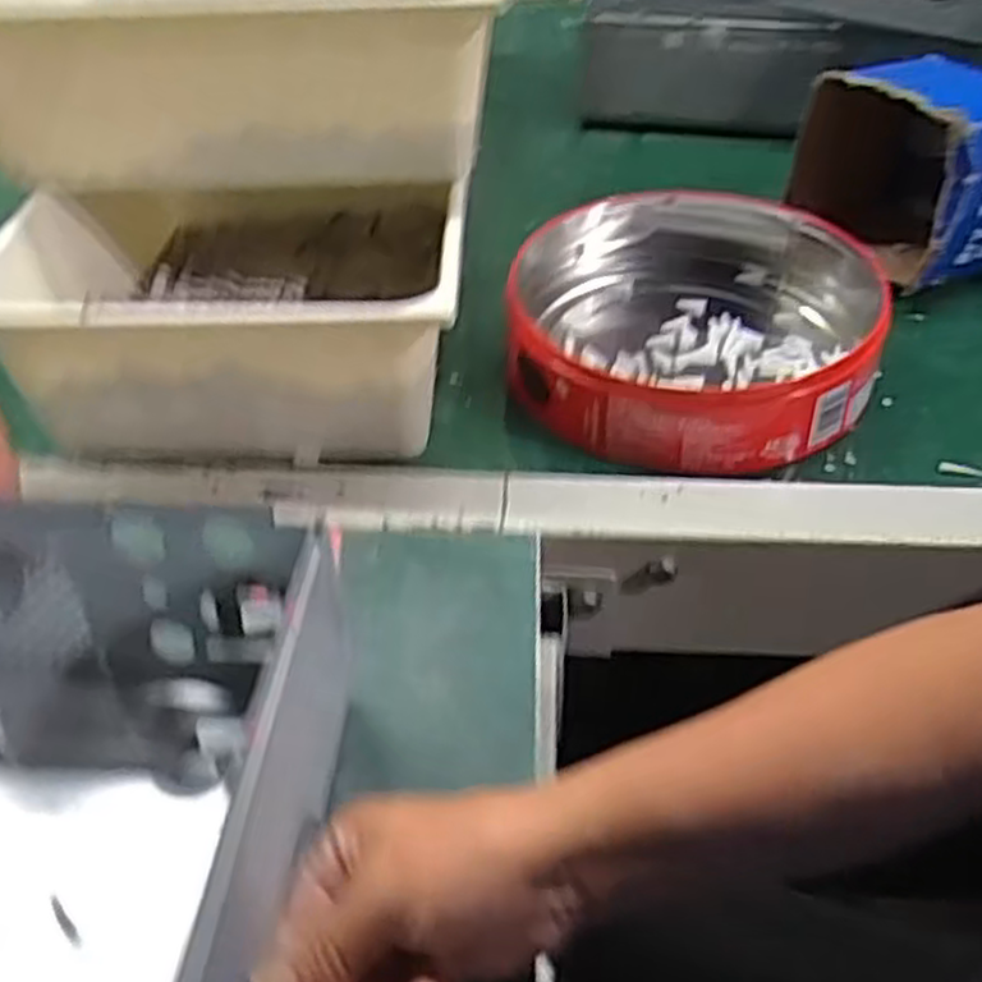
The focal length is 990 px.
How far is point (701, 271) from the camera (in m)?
0.656
